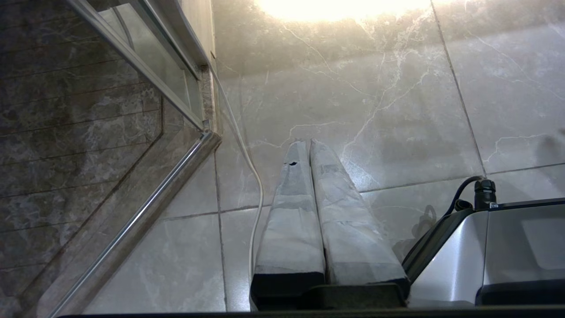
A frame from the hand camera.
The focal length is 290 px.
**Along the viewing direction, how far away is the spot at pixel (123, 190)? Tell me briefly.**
Close to 24.4 inches.

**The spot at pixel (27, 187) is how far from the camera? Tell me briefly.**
Its depth is about 25.5 inches.

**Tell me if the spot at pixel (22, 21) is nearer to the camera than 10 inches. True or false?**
False.

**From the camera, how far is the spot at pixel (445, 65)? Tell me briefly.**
It's about 26.1 inches away.

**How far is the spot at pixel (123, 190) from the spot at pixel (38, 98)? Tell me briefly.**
Straight line: 13.5 inches.

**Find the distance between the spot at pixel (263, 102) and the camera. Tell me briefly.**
Its depth is about 27.1 inches.

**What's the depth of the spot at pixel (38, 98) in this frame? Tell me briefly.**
27.6 inches, roughly.

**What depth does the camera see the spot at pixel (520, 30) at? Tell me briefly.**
About 26.2 inches from the camera.

